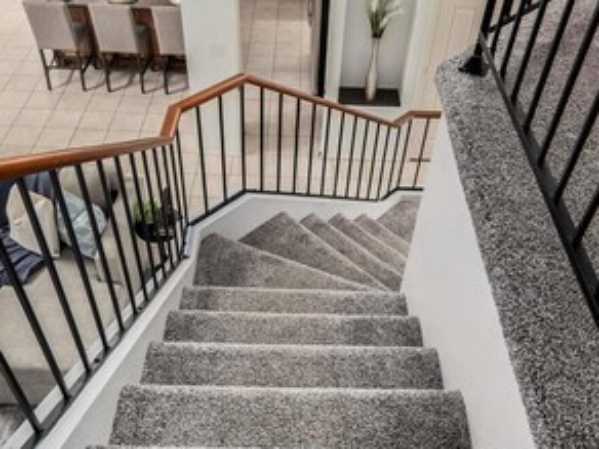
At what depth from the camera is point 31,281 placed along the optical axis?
3.51 m

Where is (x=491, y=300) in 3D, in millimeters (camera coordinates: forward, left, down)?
(1361, -435, 172)

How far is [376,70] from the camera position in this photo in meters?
5.46

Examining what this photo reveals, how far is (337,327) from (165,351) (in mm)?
678

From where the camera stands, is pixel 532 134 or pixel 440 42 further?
pixel 440 42

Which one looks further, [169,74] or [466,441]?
[169,74]

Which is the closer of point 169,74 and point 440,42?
point 440,42

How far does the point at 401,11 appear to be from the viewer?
521 cm

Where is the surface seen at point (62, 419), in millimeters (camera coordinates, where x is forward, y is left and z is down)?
(1450, 579, 475)

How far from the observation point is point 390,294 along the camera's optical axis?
267 centimetres

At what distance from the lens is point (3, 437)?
313 centimetres

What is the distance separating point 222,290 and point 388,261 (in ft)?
3.96

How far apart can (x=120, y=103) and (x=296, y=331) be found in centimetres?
457

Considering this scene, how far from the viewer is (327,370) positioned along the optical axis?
199cm

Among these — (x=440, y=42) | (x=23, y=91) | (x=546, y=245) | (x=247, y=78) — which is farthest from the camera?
(x=23, y=91)

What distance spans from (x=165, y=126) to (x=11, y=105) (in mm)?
4361

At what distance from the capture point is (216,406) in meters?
1.72

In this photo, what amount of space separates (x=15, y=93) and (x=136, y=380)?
17.3ft

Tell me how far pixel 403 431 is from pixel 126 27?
214 inches

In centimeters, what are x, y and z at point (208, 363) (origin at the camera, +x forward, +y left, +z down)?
(206, 32, 48)

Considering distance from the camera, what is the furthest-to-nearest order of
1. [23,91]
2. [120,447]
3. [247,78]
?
[23,91] > [247,78] > [120,447]

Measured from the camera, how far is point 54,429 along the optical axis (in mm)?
1415

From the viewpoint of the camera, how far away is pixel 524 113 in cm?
154
